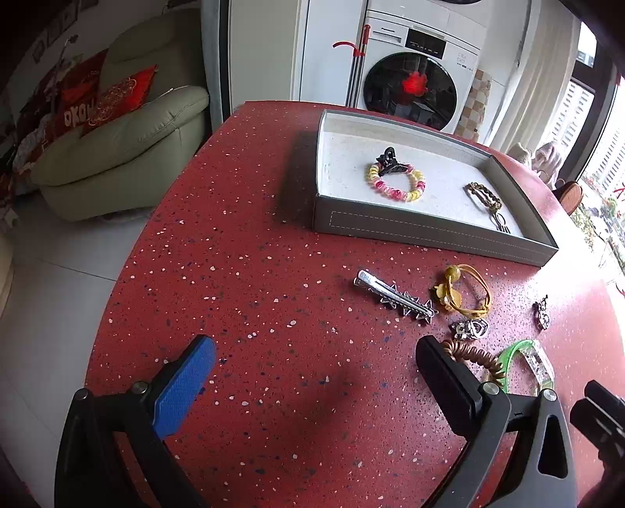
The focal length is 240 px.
- What depth does the camera see the surface at (256,264) at? Answer in a sentence.
- The distance from the camera to the surface at (256,264) is 17.1 centimeters.
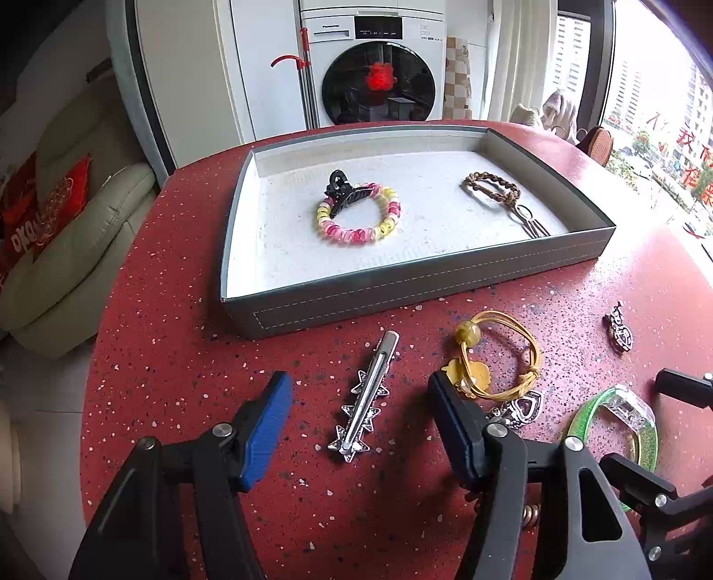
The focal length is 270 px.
- What depth does the camera see the surface at (358,106) at? Answer in a sentence.
- The distance from the camera to the surface at (358,106) is 95.5 centimeters.
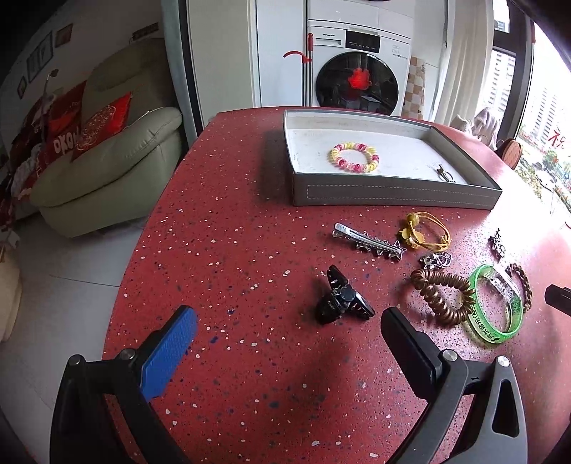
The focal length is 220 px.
- What depth does the camera see the surface at (278,214) at? Answer in a sentence.
- The distance from the camera to the surface at (278,214) is 20.3 centimeters.
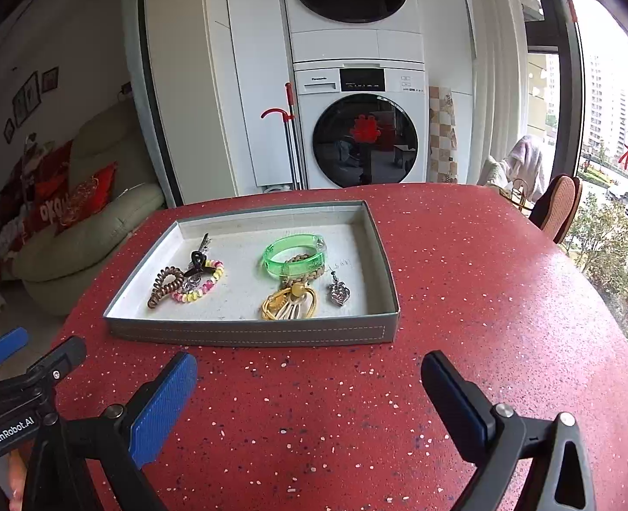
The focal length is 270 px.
- What depth does the camera see the surface at (209,451) at? Answer in a sentence.
- The distance from the camera to the surface at (209,451) is 14.1 centimeters.
